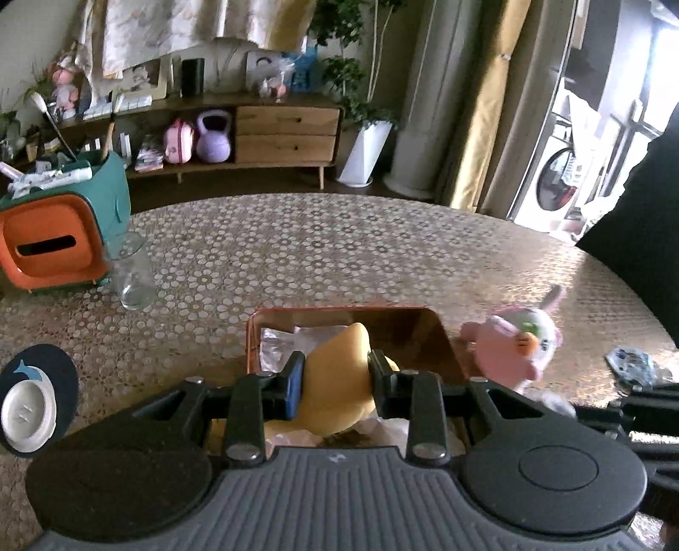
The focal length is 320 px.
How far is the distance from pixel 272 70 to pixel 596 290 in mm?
1576

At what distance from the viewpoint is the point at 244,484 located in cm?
5.0

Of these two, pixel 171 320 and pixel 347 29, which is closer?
pixel 171 320

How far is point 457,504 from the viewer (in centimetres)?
4.2

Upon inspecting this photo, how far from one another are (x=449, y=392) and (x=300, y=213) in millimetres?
473

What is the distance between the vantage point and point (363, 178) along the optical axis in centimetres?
172.6

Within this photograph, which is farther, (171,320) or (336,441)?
(171,320)

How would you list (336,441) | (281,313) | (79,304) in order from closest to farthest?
(336,441) < (281,313) < (79,304)

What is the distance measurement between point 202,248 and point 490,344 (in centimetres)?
38.8

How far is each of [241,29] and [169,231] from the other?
1331 mm

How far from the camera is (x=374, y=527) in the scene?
0.134 ft

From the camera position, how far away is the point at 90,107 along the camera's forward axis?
1079mm

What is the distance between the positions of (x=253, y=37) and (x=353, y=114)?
64.5 cm

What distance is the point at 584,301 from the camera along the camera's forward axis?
0.477 meters

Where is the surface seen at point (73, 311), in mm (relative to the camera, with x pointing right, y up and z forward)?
(-333, -37, 296)

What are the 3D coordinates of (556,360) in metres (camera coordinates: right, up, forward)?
(0.308, -0.109, 0.359)

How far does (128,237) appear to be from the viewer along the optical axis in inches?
11.97

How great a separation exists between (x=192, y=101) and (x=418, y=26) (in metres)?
1.255

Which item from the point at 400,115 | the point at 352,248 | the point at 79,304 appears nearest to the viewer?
the point at 79,304

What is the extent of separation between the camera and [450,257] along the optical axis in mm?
501

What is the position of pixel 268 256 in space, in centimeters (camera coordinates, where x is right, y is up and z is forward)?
(-9.4, 3.6, 43.2)

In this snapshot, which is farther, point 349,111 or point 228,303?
point 349,111

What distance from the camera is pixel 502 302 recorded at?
43.5 centimetres
